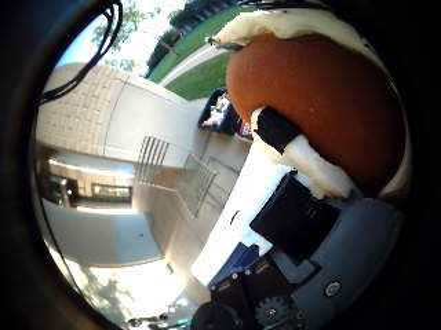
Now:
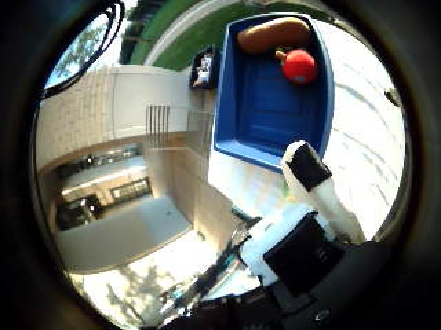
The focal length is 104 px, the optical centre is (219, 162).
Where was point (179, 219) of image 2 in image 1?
[151, 245]
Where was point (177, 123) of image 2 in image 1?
[173, 157]
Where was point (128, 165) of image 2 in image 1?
[117, 168]
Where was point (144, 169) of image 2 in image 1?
[130, 178]
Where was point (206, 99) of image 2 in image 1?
[210, 139]
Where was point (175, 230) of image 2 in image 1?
[144, 254]
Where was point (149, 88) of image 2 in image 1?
[154, 112]
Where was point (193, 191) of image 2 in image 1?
[172, 225]
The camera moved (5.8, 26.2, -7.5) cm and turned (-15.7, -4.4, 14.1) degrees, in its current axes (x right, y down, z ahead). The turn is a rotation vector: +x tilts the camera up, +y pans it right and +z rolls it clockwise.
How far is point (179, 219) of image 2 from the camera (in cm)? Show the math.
Same point in image 1: (151, 245)
Lens distortion: too large to triangulate
Depth ≈ 303.0 cm
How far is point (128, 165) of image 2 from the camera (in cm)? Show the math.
Same point in image 1: (117, 168)
Lens distortion: too large to triangulate
Depth ≈ 331.3 cm
